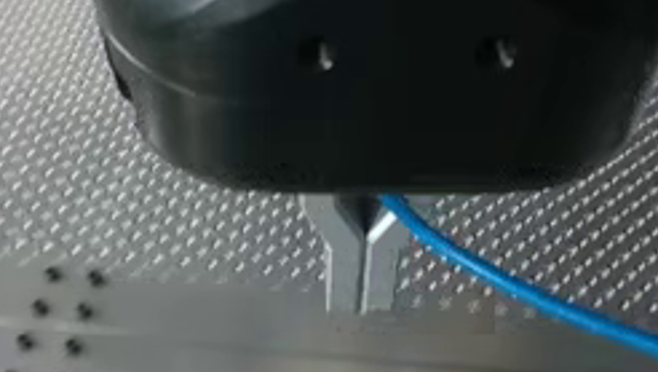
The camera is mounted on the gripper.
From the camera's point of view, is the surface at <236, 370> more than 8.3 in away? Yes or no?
Yes.
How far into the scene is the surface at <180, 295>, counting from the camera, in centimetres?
~55.7 cm.
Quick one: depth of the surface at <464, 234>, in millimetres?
~630 mm.
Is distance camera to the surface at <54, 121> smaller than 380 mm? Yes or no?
No.
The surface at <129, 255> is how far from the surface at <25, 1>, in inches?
~14.5 in.
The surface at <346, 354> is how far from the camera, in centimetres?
~53.3 cm.
